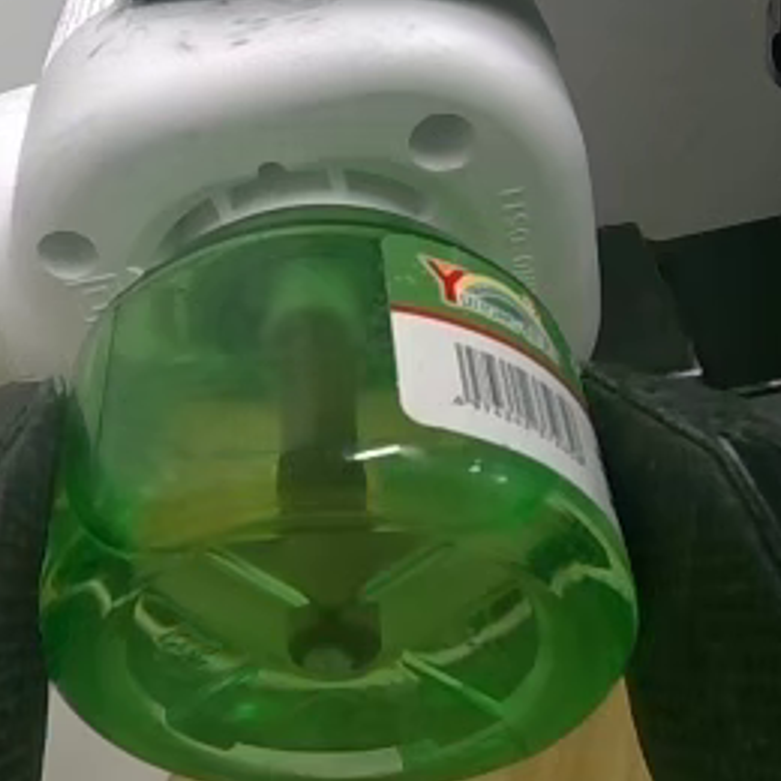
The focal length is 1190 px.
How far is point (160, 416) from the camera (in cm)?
8.4
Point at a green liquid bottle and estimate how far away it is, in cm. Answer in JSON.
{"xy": [337, 569], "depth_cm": 7.8}
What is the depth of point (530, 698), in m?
0.084
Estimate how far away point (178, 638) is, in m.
0.084
